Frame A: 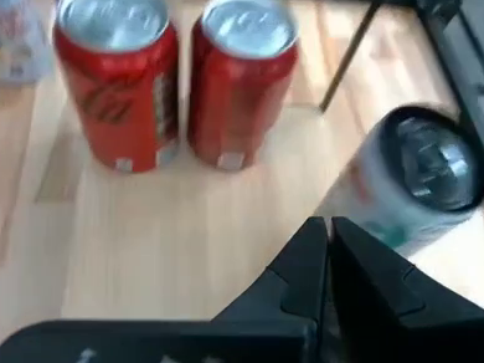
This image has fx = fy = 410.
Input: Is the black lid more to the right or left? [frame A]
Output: right
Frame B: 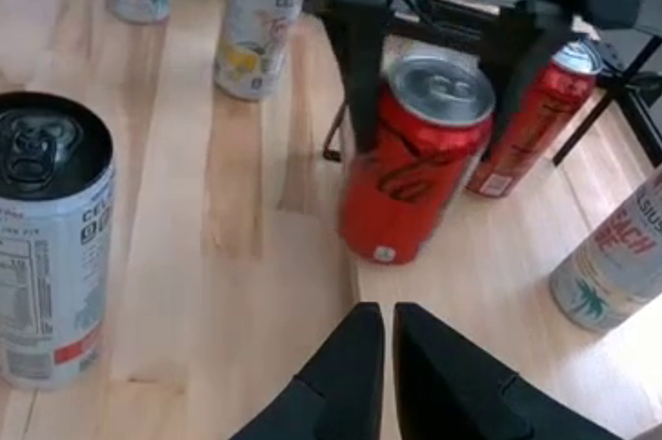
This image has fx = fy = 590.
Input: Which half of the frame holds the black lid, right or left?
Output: left
